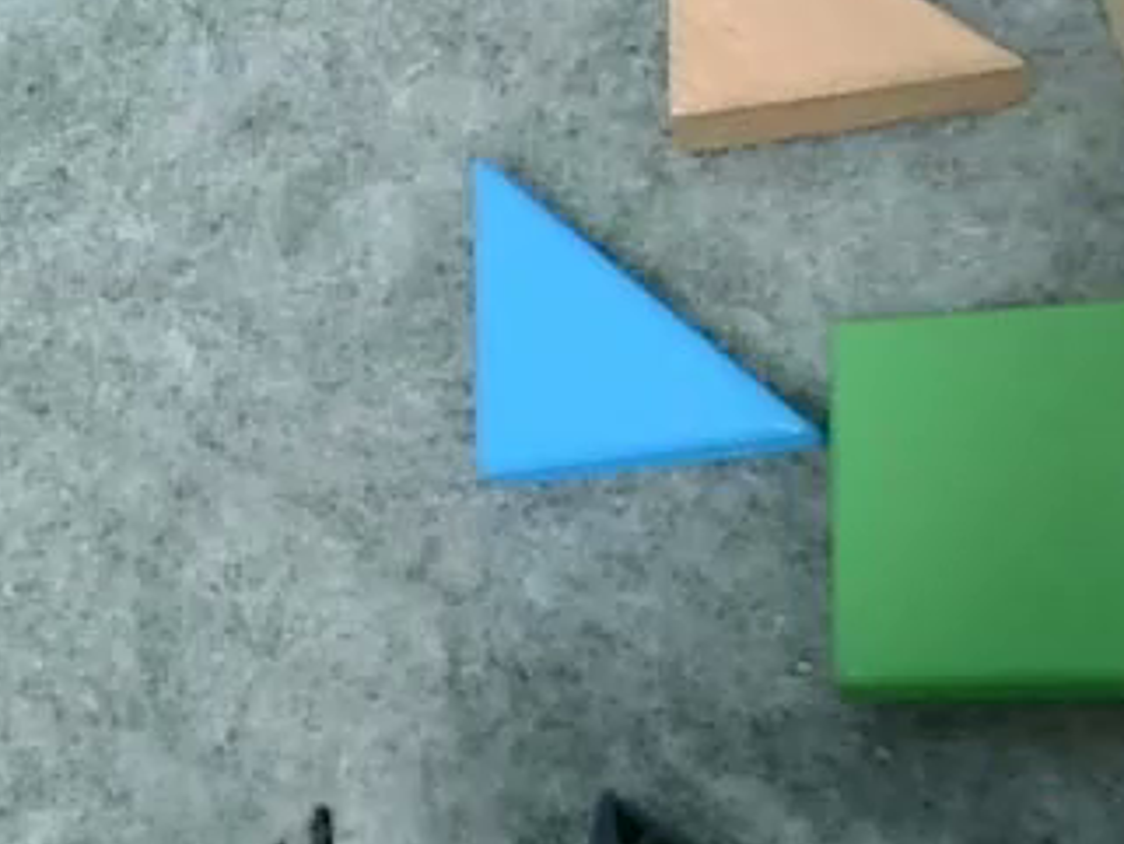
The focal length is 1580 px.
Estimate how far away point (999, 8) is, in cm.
14.5
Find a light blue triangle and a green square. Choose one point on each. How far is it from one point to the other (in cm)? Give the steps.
Light blue triangle: pixel (593, 383), depth ≈ 14.4 cm
Green square: pixel (1038, 464), depth ≈ 12.9 cm
Difference in the image plane ≈ 3.6 cm
Depth difference = 14.4 − 12.9 = 1.5 cm
Total distance = √(difference in the image plane² + depth difference²) = √(3.6² + 1.5²) = 3.9 cm
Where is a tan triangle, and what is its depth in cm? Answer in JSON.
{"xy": [796, 43], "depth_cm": 14.7}
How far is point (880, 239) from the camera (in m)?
0.143
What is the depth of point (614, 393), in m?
0.143
